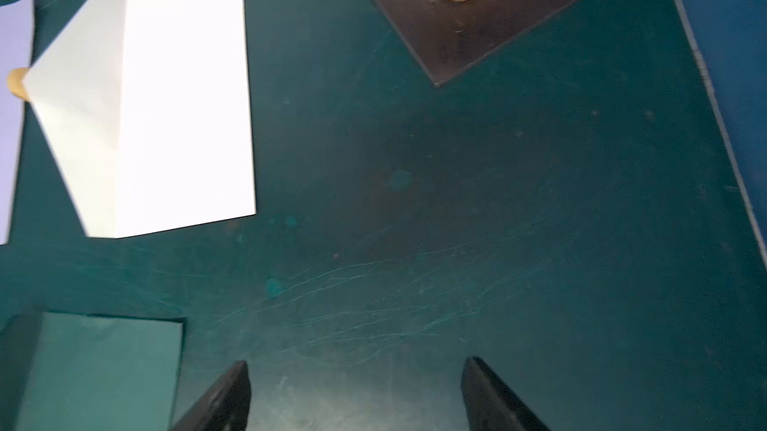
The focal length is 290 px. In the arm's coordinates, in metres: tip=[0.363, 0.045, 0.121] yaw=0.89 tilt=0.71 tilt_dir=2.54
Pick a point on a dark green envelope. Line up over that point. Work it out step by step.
Dark green envelope: at (96, 398)
Where the gripper would land: (363, 334)
Error right in the picture: about -0.186 m
Error up in the picture: about -0.042 m
Picture right, in the arm's axes = (cos(yaw), sin(yaw)) = (cos(0.89), sin(0.89)) = (0.629, 0.777)
Picture up, in the arm's axes = (-sin(yaw), cos(yaw)) = (-0.777, 0.629)
Move = error right * picture right + error up * picture up = -0.186 * (0.629, 0.777) + (-0.042) * (-0.777, 0.629) = (-0.084, -0.171) m
Target = tip + move = (0.363, 0.045) + (-0.084, -0.171) = (0.279, -0.126) m
Length of the move = sqrt((-0.084)^2 + (-0.171)^2) = 0.191 m
Lined up before the move (within 0.02 m)? 0.191 >= 0.02, so no
